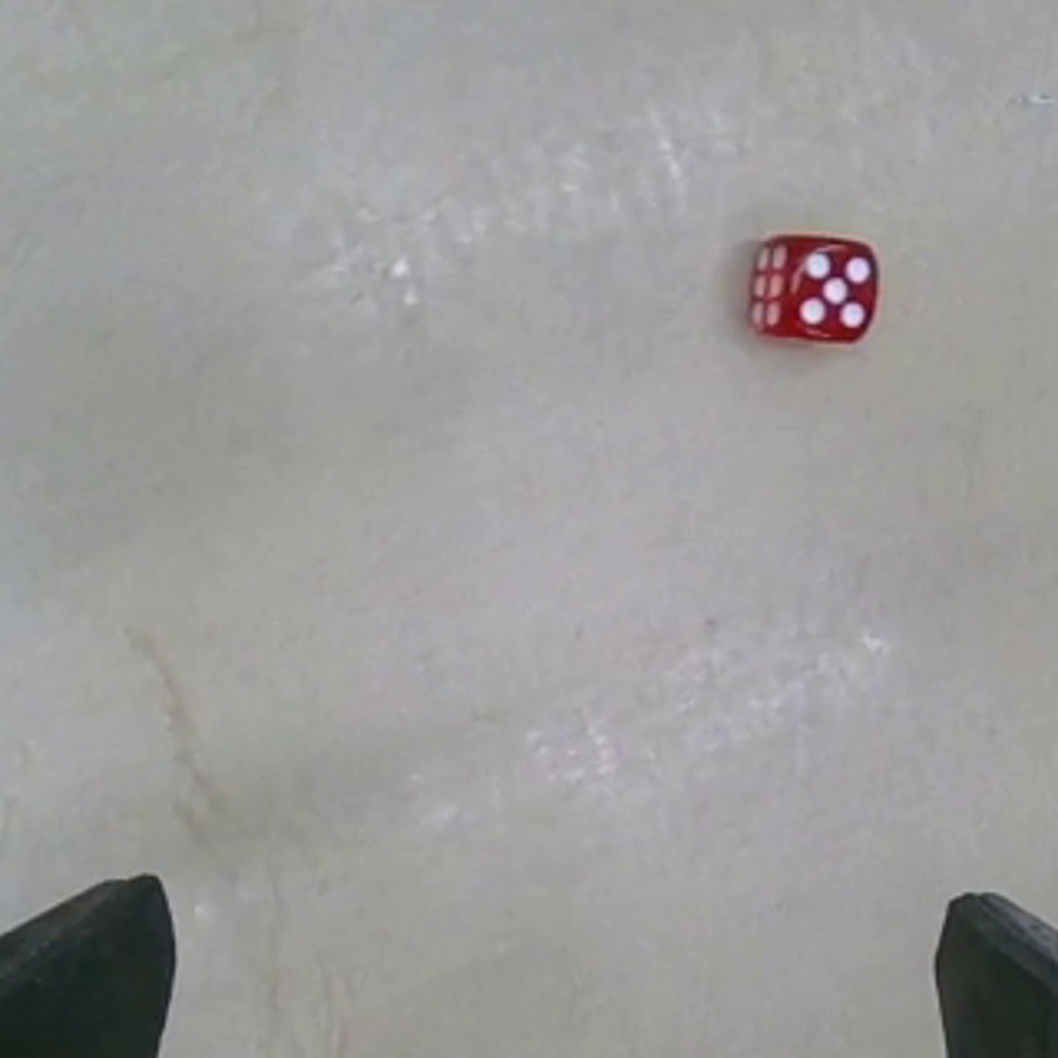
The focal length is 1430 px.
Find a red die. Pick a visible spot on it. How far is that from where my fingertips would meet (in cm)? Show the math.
Where the fingertips would meet: pixel (553, 917), depth ≈ 14.8 cm
Red die: pixel (814, 269), depth ≈ 24.4 cm
Ahead = object depth − fingertip depth = 24.4 − 14.8 = 9.6 cm
Right of the fingertips ≈ 4.0 cm
Down from the fingertips ≈ -9.5 cm
Distance = √(ahead² + right² + down²) = √(9.6² + 4.0² + (-9.5)²) = 14.1 cm
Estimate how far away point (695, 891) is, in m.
0.288
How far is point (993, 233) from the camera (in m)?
0.271
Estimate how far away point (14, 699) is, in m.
0.239
